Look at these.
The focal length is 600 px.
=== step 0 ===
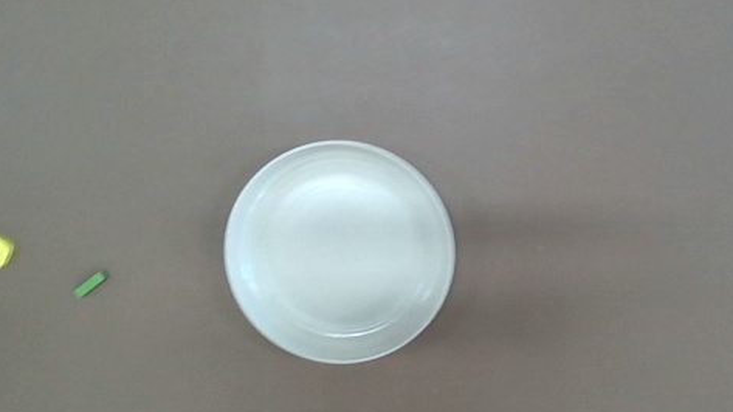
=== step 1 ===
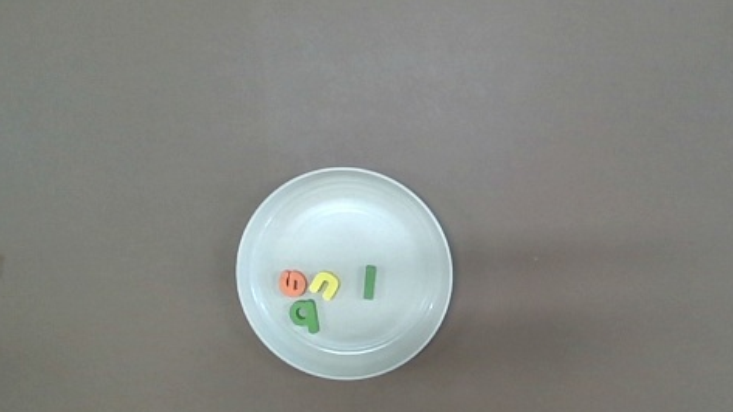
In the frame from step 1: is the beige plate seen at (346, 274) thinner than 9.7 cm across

no

